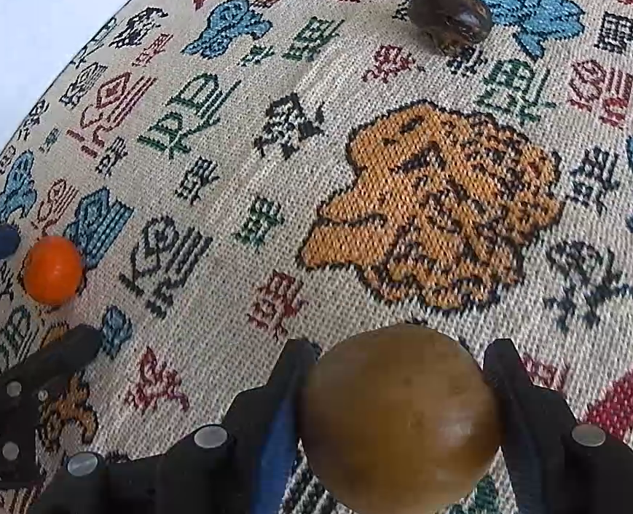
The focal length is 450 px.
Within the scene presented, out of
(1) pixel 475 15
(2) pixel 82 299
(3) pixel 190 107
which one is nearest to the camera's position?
(1) pixel 475 15

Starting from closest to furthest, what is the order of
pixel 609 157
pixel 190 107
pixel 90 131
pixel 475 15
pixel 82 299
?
1. pixel 609 157
2. pixel 475 15
3. pixel 82 299
4. pixel 190 107
5. pixel 90 131

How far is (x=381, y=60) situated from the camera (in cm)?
20.3

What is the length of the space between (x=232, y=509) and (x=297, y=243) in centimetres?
11.6

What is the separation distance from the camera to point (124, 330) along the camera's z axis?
0.583 feet

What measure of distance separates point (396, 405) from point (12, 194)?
0.937 feet

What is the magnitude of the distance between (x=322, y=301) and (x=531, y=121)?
11.2 cm

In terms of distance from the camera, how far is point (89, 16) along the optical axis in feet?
0.966

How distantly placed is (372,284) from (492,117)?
0.285 ft

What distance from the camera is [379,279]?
156 mm

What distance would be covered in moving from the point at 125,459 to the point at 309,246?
114mm

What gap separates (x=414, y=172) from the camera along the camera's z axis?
17.0cm

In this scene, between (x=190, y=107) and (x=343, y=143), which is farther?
(x=190, y=107)

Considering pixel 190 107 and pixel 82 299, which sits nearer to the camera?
pixel 82 299

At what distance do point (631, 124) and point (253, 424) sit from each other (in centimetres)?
18.5

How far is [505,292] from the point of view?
14.1 centimetres

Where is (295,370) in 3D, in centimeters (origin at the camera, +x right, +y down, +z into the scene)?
(-0.5, 2.6, 10.1)

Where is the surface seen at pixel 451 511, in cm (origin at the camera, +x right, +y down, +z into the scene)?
(3.8, 7.9, 11.8)

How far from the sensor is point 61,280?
18.2 centimetres

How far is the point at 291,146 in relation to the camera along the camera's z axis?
193 mm

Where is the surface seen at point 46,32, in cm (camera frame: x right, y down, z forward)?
(-21.7, -16.4, 26.8)

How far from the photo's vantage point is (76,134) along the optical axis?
0.250 metres

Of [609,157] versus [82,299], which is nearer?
[609,157]
